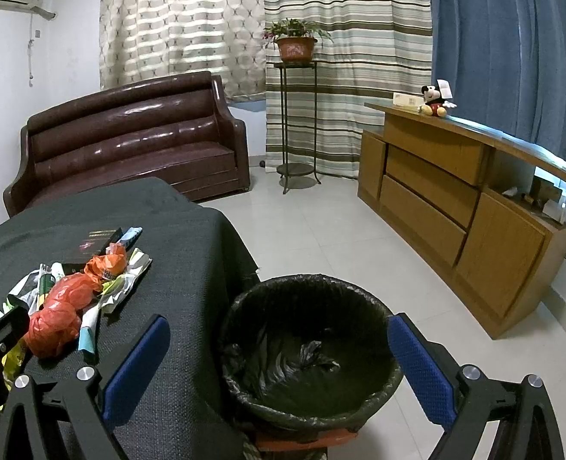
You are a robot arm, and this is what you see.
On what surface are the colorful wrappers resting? A dark cloth-covered table
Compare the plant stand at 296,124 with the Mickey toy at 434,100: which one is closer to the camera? It's the Mickey toy.
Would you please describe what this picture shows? The picture shows a robot gripper beside a dark-covered table holding colorful wrappers, with a lined bin, a sofa, a potted plant and a wooden cabinet in the room beyond.
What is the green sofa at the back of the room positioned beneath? The sofa is brown rather than green, and it is positioned beneath a curtained window.
